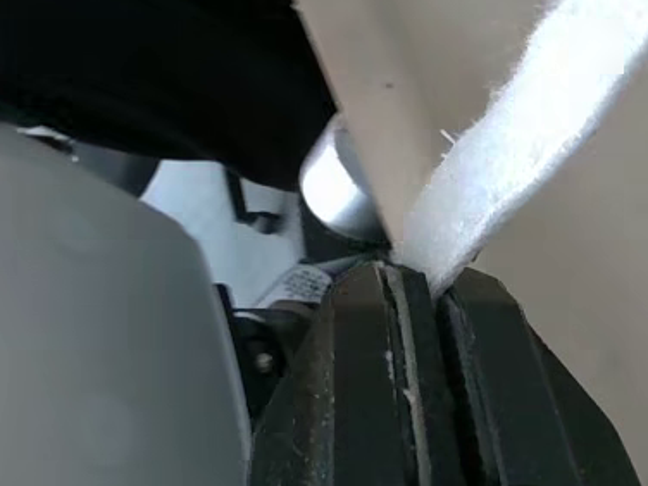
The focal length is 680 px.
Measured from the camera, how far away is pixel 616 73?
67 mm

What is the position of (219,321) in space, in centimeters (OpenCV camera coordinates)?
(-3.6, 2.7, 24.0)

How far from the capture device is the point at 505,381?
0.07 meters

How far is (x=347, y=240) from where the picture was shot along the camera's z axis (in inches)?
15.45

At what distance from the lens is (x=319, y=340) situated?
0.07m

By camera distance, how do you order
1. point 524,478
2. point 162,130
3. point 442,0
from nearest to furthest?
point 524,478 → point 442,0 → point 162,130

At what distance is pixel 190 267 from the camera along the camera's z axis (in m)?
0.24

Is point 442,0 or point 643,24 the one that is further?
point 442,0

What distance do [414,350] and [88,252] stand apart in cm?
16.3

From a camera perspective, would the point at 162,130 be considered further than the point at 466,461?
Yes

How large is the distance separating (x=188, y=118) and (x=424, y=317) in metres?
0.80

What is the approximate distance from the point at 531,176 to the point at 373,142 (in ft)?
0.40

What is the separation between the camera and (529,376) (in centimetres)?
6.6

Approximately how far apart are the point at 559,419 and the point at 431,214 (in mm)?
32

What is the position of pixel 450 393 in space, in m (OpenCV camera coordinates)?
(0.012, 0.015, 0.066)

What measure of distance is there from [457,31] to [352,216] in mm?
198

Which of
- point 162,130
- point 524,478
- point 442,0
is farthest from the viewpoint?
point 162,130

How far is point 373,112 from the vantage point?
194 millimetres

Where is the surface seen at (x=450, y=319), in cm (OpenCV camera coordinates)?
(1.3, 0.8, 7.2)

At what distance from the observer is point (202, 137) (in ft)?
2.81

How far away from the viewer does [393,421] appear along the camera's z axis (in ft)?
0.20
